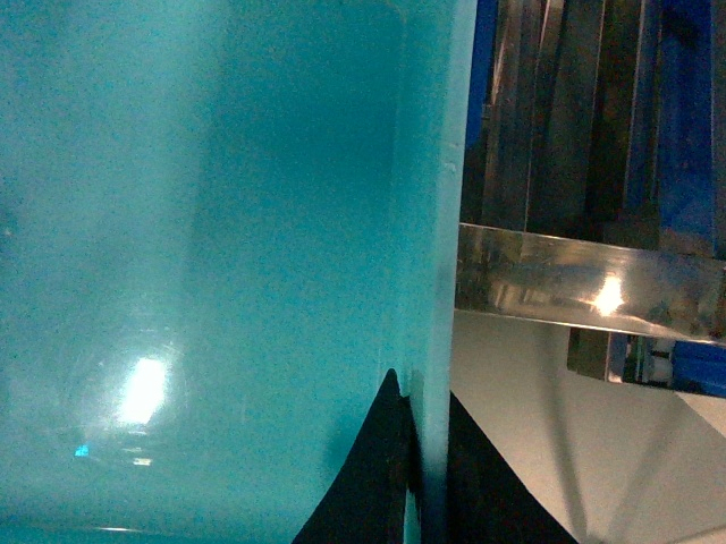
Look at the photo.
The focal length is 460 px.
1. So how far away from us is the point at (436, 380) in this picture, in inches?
Approx. 3.0 inches
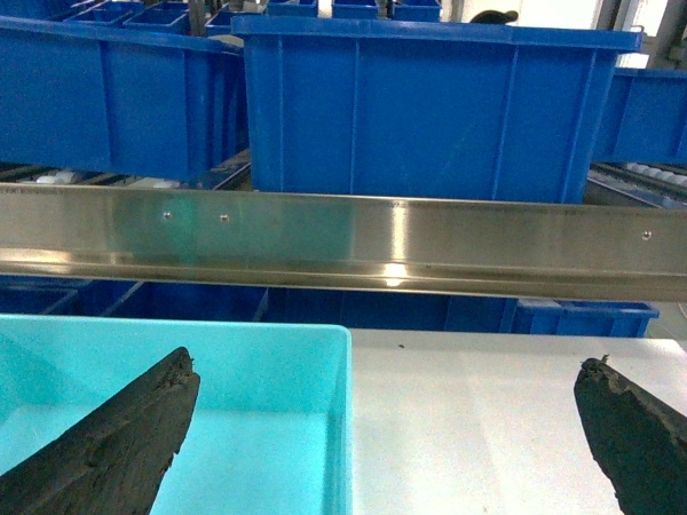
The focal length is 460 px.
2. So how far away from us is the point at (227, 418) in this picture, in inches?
Approx. 16.5 inches
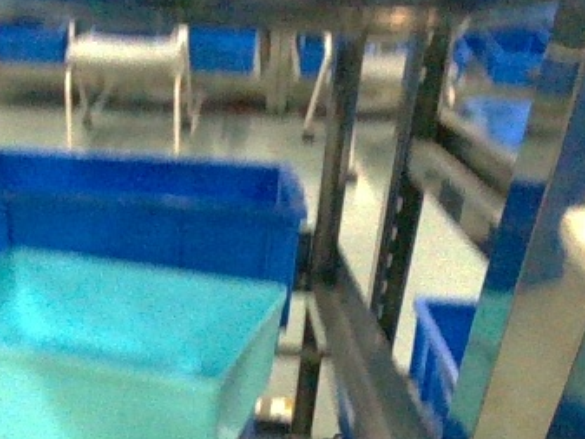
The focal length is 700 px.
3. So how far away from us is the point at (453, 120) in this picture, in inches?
Approx. 40.5 inches
